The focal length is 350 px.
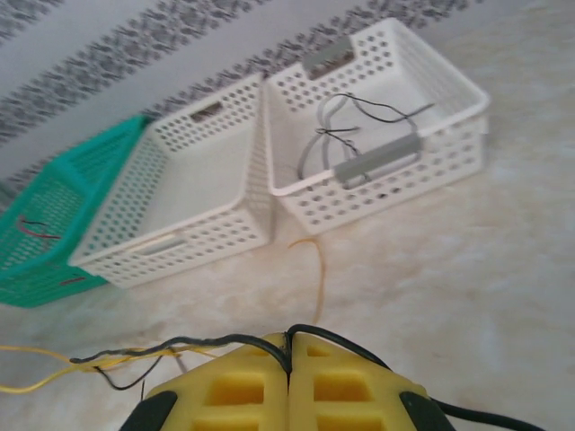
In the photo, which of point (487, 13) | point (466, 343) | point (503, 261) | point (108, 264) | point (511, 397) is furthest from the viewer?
point (487, 13)

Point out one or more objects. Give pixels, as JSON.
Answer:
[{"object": "black wire", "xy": [225, 339]}]

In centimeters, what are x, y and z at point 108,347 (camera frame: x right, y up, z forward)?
(-21.7, -15.5, 42.3)

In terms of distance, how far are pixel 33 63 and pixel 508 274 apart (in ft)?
2.573

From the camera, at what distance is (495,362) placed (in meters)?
0.238

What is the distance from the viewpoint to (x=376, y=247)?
0.347 meters

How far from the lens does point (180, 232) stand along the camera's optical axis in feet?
1.277

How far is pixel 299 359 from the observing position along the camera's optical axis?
7.5 cm

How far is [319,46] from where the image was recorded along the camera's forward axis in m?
0.576

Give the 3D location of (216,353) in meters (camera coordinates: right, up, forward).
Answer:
(-0.070, -0.132, 0.347)

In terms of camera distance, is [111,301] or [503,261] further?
[111,301]

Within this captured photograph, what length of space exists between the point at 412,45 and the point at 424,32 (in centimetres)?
14.4

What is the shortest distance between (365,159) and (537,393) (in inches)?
8.11

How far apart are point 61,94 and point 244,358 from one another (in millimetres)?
769

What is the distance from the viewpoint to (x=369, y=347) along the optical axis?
284mm

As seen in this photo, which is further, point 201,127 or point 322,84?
point 201,127

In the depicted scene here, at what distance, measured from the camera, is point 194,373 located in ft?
0.232

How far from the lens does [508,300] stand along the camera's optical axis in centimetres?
26.1
